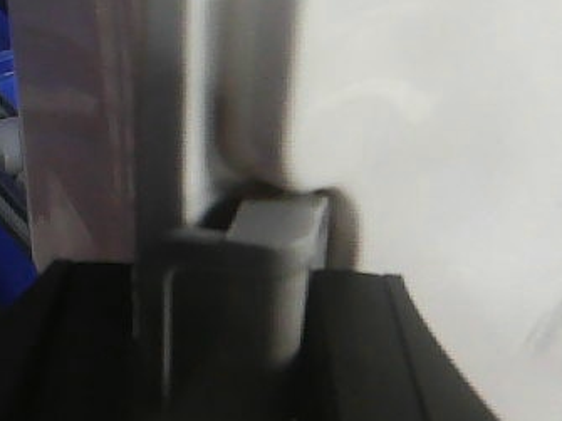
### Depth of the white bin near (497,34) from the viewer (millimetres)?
138

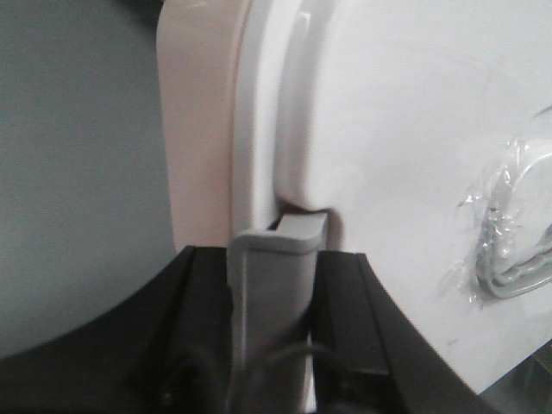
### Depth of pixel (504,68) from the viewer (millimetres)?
149

